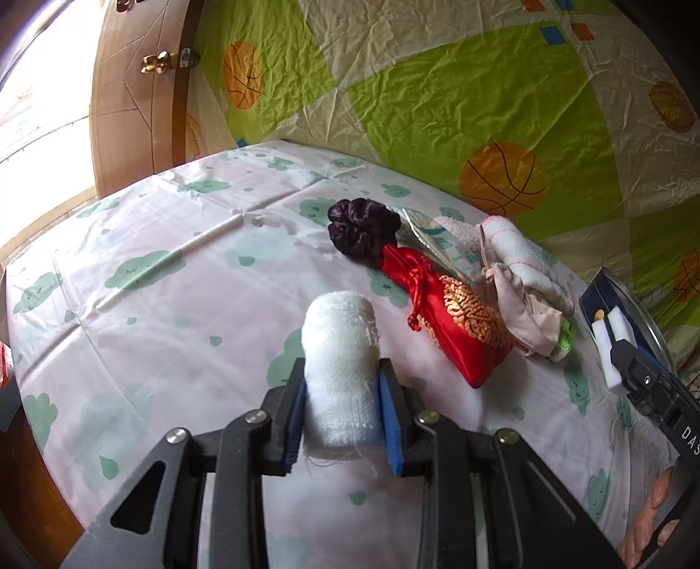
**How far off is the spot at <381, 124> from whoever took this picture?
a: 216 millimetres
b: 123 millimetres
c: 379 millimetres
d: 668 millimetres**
c

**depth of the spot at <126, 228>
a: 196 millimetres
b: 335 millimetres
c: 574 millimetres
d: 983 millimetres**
a

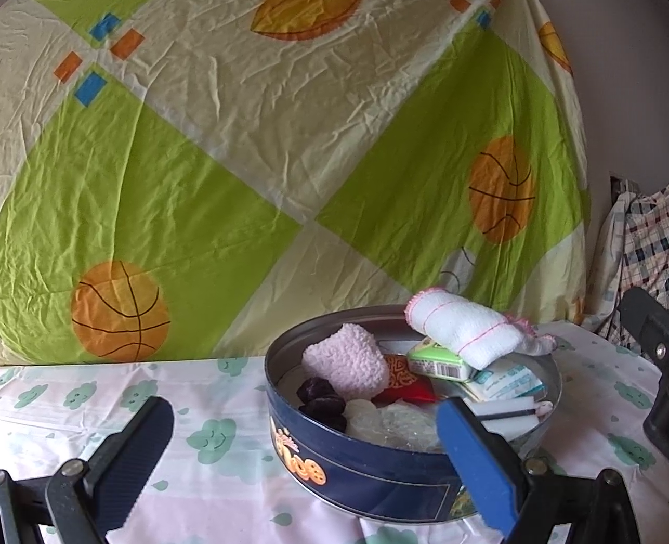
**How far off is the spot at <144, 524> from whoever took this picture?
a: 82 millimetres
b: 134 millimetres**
b

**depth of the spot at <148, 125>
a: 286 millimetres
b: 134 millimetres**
a

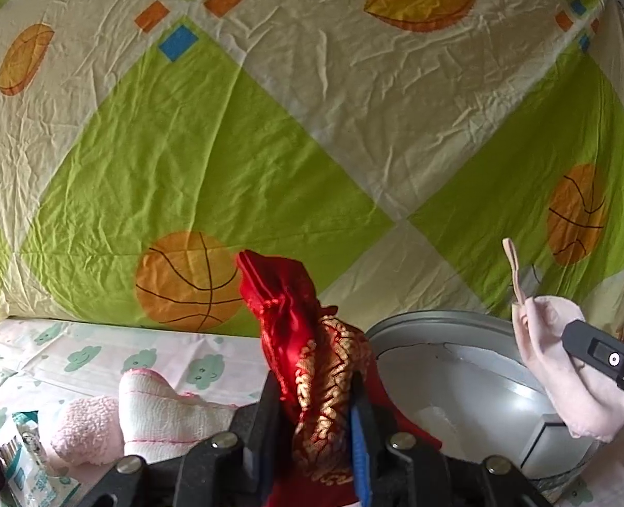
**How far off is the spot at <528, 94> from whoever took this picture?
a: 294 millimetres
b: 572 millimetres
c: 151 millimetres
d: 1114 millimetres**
a

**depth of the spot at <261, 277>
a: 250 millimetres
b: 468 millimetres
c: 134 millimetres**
c

